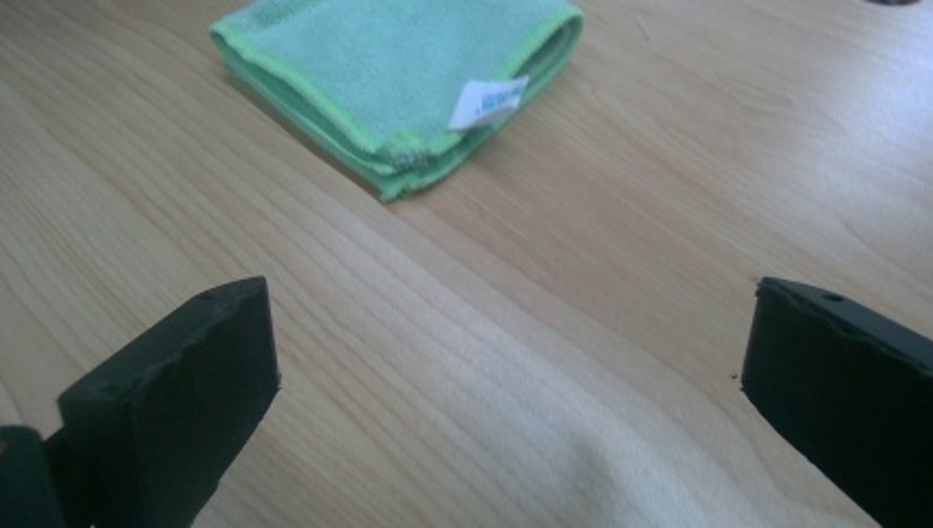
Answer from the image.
Prompt: What would the white tag measure tip to tip, in inches? A rough figure will do.
Response: 1

Prompt: Depth reading at the green cloth, in inches? A rough figure will do.
Response: 8

